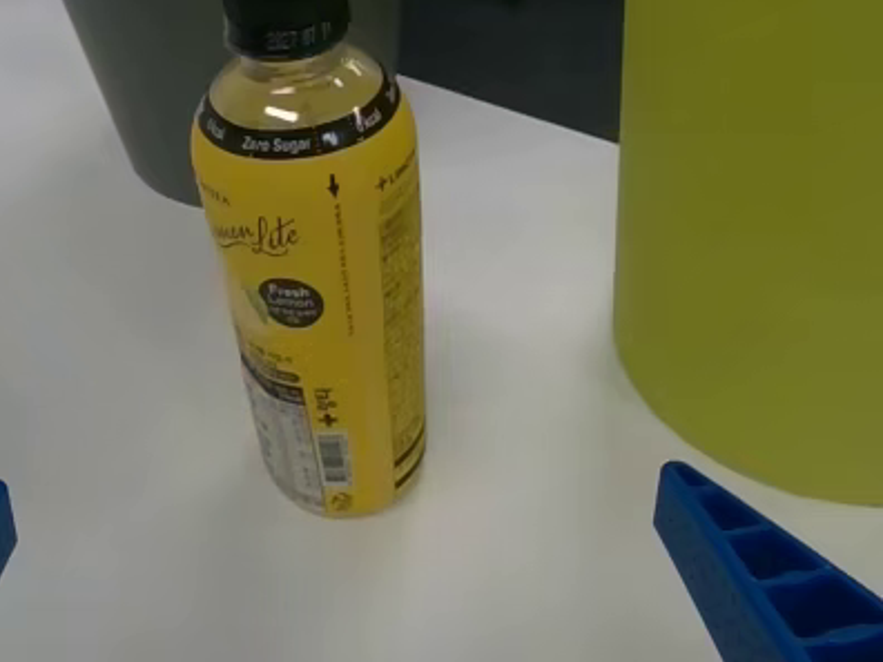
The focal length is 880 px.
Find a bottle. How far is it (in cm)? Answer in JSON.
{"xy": [308, 174], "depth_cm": 21.8}
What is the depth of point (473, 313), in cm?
39.6
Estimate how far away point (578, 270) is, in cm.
41.0
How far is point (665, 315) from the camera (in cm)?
31.2
